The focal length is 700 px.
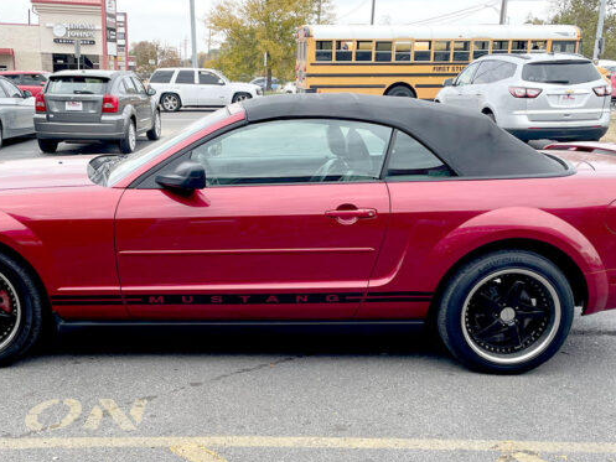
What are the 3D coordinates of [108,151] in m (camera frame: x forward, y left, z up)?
(14.58, 4.20, 1.67)

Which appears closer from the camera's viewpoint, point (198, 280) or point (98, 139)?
point (198, 280)

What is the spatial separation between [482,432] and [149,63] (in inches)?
3002

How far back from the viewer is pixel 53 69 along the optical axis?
184 feet

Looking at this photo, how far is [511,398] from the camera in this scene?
143 inches

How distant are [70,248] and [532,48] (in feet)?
75.2

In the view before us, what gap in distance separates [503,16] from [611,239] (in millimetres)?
33105

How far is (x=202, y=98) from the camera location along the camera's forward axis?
2784 cm

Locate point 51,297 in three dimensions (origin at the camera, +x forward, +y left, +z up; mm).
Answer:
(3674, 1371, -357)

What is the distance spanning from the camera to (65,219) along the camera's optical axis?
11.8ft

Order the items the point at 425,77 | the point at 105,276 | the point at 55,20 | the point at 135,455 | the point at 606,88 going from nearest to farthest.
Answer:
the point at 135,455 < the point at 105,276 < the point at 606,88 < the point at 425,77 < the point at 55,20

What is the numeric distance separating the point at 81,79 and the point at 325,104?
33.7ft

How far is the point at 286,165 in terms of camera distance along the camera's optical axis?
12.5 ft

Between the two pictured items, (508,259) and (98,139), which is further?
(98,139)

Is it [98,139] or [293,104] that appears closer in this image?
[293,104]

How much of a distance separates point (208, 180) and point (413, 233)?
1.12 metres

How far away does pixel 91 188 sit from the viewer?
12.2 feet

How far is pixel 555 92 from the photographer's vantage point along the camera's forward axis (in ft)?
39.7

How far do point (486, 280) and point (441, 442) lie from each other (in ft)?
3.25

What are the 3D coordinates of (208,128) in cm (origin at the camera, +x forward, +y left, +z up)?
(381, 54, 56)

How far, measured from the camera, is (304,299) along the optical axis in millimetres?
3753

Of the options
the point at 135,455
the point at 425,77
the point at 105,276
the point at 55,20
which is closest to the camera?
the point at 135,455

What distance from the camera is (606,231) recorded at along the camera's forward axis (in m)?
3.81
